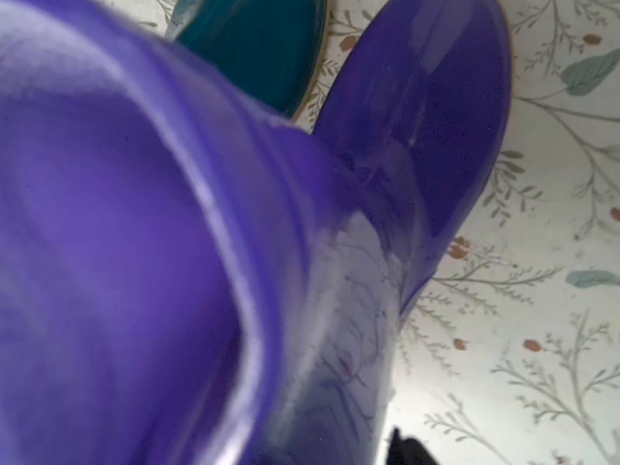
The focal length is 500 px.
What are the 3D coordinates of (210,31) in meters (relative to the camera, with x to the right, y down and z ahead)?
(-0.052, -0.096, 0.245)

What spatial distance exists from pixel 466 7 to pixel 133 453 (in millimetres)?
250

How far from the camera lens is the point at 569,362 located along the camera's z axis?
0.290 meters

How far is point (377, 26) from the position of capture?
261 millimetres

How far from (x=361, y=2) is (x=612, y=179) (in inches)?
6.42

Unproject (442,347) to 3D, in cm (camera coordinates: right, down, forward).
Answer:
(7.2, 5.8, 29.9)

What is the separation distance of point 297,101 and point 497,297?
0.149 metres

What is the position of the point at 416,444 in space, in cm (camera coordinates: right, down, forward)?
(1.7, 3.3, 9.1)

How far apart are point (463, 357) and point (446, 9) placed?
175 mm

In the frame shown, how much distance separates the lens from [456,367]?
29.9cm

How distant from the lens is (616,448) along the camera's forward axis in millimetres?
289

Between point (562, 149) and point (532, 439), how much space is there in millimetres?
146

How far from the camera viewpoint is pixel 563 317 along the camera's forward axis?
28.9 centimetres

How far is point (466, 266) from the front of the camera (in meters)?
0.294

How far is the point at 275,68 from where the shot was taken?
261mm

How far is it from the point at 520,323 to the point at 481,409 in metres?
0.049

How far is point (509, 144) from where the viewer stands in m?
0.286

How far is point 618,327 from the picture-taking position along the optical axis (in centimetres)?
28.5
